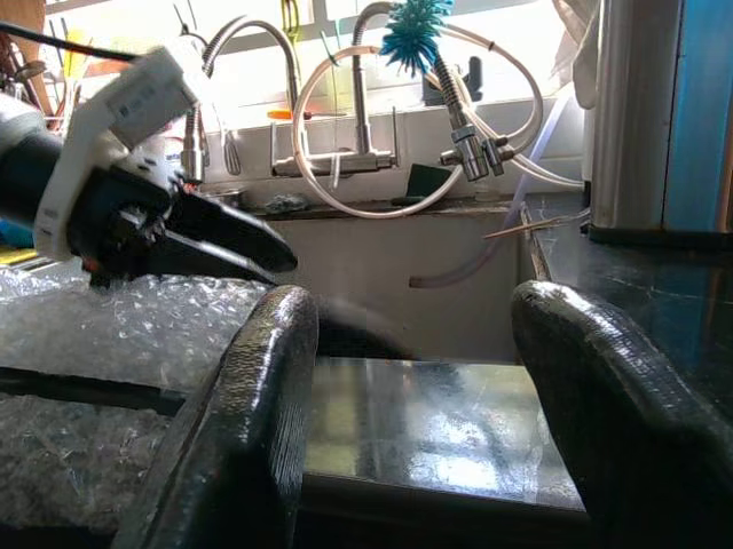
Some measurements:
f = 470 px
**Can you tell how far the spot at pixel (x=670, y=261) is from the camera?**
Roughly 31.1 centimeters

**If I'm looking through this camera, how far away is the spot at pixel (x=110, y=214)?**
Roughly 21.3 centimeters

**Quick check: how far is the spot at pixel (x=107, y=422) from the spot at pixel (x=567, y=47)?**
Roughly 56.9 centimeters

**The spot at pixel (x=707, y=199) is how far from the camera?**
Roughly 32.5 centimeters

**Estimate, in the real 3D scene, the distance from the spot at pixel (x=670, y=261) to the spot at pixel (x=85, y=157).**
Roughly 35.7 centimeters

